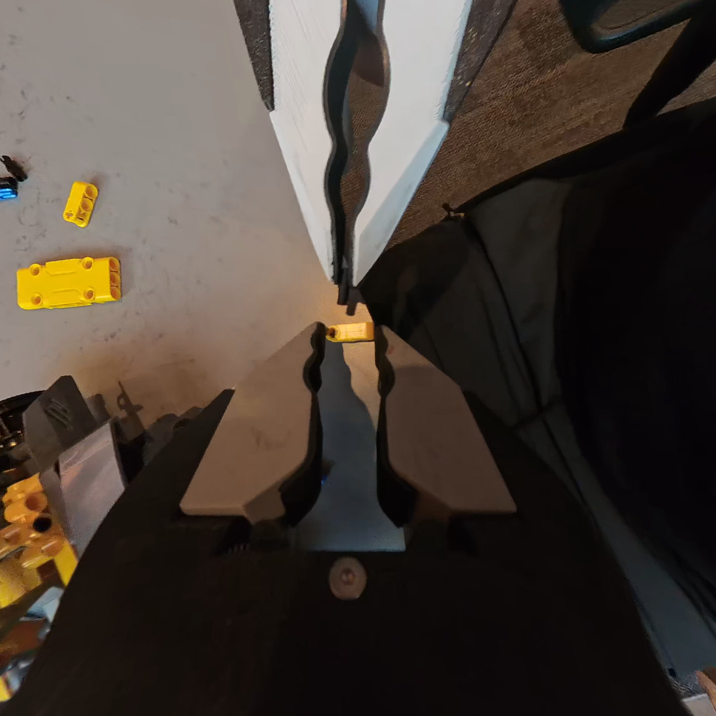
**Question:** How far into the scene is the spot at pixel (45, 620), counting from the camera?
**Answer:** 12.0 centimeters.

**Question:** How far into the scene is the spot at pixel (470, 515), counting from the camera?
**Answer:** 6.3 centimeters.

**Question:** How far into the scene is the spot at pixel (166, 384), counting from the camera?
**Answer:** 16.7 centimeters.

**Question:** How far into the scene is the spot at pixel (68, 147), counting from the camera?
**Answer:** 17.7 centimeters.

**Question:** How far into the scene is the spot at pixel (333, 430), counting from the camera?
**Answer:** 15.7 centimeters.

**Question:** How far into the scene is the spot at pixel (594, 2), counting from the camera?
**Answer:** 19.5 centimeters.

